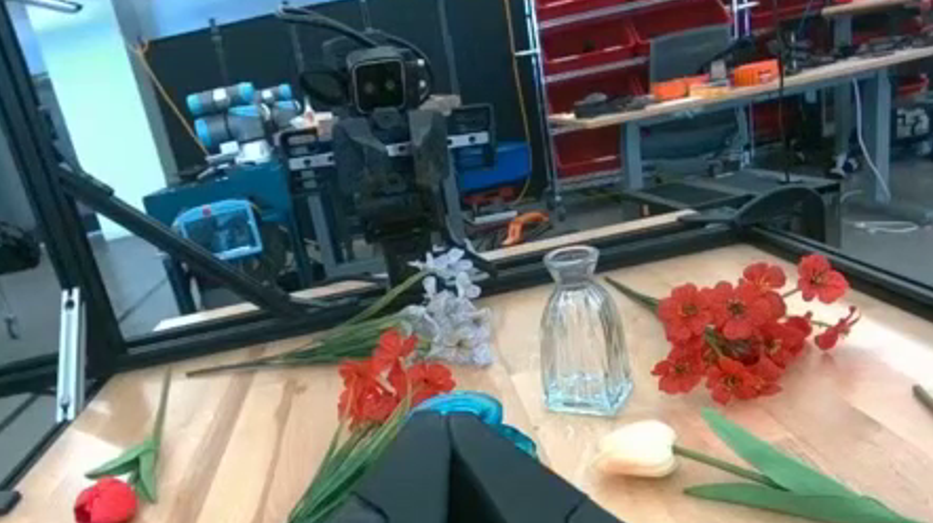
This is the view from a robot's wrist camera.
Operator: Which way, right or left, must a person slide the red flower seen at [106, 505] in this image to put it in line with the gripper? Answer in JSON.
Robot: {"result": "right"}
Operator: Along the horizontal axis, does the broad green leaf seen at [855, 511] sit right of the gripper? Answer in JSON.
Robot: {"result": true}
